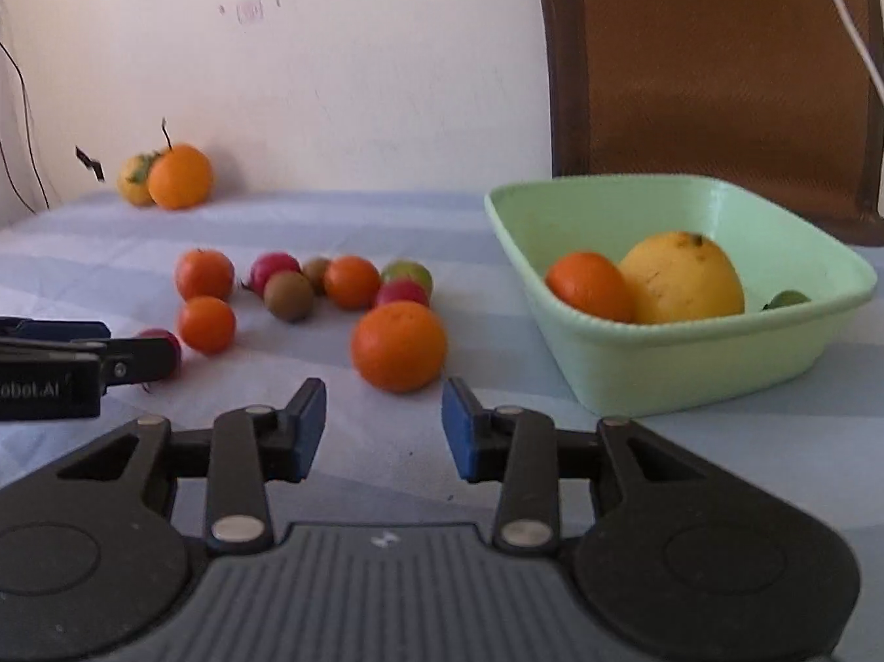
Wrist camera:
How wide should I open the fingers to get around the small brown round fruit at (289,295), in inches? Approx. 1 in
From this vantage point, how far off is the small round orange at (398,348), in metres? Approx. 0.20 m
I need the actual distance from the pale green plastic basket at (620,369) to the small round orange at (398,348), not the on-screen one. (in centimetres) Approx. 9 cm
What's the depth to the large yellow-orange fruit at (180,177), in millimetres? Approx. 522 mm
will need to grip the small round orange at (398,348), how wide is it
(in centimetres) Approx. 4 cm
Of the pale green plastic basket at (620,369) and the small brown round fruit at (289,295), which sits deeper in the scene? The small brown round fruit
